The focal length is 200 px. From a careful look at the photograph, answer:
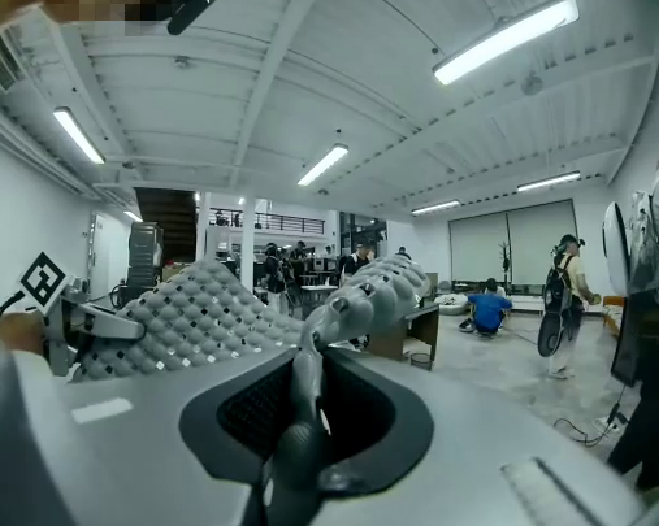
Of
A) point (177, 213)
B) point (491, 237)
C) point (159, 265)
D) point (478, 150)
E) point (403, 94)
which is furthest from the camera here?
point (491, 237)

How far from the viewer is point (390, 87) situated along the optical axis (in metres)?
1.411

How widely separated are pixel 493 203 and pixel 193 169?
6.662 m

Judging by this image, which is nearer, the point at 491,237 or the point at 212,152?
the point at 212,152

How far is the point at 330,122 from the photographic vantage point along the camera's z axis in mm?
1941

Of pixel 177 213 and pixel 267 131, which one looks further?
pixel 177 213

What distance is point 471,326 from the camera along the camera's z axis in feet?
9.945

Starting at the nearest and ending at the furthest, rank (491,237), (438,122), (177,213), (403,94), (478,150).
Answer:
(403,94) < (438,122) < (478,150) < (177,213) < (491,237)

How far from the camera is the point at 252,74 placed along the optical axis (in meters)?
1.189

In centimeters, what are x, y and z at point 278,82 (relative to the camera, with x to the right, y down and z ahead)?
(-43.4, -162.8, 132.0)

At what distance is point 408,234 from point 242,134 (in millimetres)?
5031

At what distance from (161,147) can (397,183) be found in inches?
161.17

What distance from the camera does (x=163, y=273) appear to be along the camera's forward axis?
8.797ft

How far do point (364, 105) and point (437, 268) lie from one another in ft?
15.419

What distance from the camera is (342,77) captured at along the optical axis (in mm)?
1314

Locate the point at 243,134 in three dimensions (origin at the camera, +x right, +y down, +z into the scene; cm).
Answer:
(-96.9, -147.1, 184.5)

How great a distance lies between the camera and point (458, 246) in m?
4.978

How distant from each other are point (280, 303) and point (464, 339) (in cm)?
305.8

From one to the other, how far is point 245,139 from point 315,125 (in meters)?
0.844

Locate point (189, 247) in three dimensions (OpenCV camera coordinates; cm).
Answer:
(-329.0, -33.3, 393.7)

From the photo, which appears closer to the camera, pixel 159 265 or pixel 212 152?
pixel 212 152

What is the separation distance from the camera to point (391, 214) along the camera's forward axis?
4.968 meters

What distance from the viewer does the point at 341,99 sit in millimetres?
1586
